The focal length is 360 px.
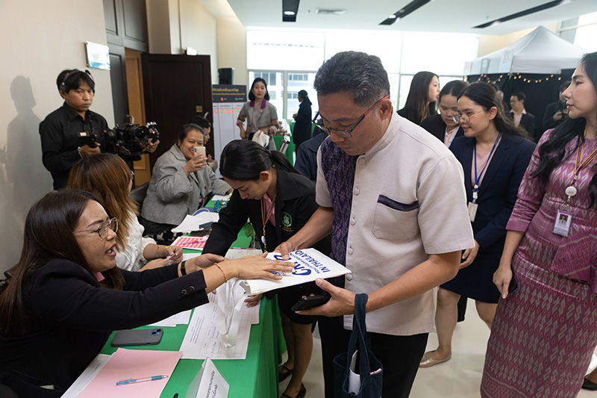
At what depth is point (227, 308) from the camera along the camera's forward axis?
1192mm

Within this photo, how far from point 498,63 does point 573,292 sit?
6848mm

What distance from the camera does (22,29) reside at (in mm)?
2562

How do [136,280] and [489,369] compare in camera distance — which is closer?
[136,280]

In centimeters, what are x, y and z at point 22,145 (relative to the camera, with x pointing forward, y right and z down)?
(264, -204, -39)

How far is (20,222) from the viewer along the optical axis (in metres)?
2.63

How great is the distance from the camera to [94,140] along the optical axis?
103 inches

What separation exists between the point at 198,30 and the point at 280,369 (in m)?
7.81

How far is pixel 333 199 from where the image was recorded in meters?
1.19

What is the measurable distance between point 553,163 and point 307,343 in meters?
1.35

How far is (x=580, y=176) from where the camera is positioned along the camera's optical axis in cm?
129

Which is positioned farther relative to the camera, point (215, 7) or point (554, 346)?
point (215, 7)

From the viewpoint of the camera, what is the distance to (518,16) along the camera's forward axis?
7656 millimetres

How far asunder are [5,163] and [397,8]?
23.4ft

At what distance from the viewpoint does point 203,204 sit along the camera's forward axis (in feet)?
10.3

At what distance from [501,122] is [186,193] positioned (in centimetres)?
212

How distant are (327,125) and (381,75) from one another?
0.61 feet

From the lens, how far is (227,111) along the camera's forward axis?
269 inches

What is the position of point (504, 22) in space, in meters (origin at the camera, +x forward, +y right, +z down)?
(8.43, 4.83, -4.14)

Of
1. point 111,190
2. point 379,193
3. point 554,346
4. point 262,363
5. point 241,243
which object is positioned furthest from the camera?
point 241,243

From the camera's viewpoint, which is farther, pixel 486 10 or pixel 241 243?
pixel 486 10

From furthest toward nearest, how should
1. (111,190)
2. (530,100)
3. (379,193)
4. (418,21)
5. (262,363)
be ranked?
(418,21) > (530,100) > (111,190) > (262,363) > (379,193)

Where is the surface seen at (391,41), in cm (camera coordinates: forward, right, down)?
(1078, 279, -474)
